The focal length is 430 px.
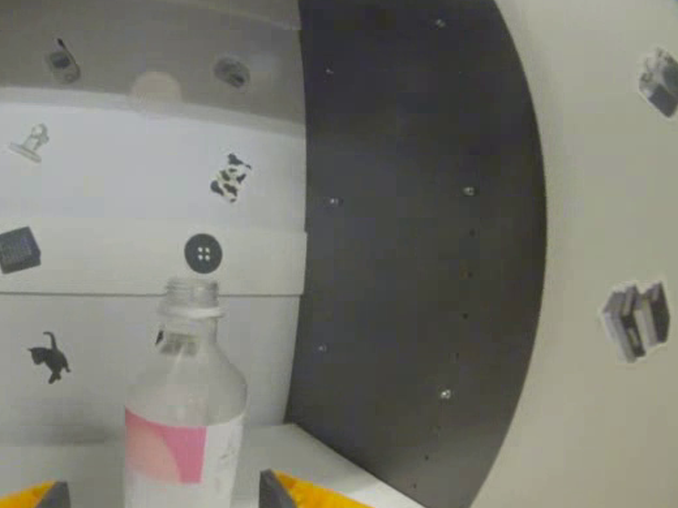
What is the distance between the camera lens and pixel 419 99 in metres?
0.346

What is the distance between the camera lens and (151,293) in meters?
0.365

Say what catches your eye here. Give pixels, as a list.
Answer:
- clear plastic bottle (184, 439)

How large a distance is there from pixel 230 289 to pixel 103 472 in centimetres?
24.1

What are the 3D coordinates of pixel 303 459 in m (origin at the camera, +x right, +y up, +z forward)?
(-0.019, -0.230, 0.375)

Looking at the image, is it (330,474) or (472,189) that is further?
(330,474)

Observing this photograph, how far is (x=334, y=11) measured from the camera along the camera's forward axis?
0.426 metres

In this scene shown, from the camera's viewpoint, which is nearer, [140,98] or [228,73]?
[140,98]

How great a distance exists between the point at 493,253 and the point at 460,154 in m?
0.088

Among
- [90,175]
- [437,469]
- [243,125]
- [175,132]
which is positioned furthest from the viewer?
[243,125]

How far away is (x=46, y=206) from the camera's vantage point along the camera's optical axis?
1.000 feet

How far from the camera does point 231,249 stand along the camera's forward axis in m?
0.418

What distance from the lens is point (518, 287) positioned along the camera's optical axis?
27.2 cm

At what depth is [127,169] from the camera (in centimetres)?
35.5

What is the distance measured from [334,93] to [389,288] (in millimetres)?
245

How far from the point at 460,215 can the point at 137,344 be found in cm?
31.9

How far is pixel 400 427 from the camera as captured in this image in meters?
0.340

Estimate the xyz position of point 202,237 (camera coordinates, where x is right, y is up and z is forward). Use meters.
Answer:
(-0.135, 0.019, 0.399)
